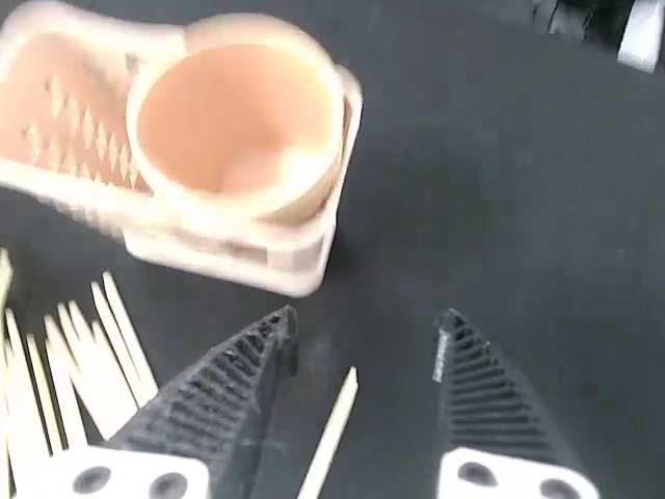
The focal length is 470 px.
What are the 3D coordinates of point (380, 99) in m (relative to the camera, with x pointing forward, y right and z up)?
(0.358, 0.029, 0.115)

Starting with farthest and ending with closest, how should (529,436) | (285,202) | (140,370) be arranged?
(140,370), (285,202), (529,436)

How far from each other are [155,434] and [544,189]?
33.4 centimetres

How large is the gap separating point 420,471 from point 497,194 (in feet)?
0.659

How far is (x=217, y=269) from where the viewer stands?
323 mm

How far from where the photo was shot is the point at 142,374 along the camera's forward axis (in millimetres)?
309

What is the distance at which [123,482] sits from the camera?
72 mm

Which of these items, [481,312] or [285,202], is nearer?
[285,202]

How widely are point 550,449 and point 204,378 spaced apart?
0.224 ft

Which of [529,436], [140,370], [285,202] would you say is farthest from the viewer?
[140,370]

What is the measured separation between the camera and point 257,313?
0.321 metres

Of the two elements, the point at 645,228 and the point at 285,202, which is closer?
the point at 285,202

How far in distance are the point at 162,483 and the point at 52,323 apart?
11.35 inches

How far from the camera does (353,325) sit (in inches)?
12.75

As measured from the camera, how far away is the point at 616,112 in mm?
369

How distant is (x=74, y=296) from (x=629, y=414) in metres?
0.386

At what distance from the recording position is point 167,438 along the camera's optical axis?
8.4 centimetres

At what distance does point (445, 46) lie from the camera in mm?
372

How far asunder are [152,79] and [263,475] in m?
0.244

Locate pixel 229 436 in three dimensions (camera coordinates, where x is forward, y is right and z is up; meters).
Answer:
(0.087, -0.021, -0.034)

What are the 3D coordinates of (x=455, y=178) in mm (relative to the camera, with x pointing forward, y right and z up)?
(349, 84, 53)

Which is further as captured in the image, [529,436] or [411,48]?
[411,48]

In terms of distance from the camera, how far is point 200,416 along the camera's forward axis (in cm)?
9.0
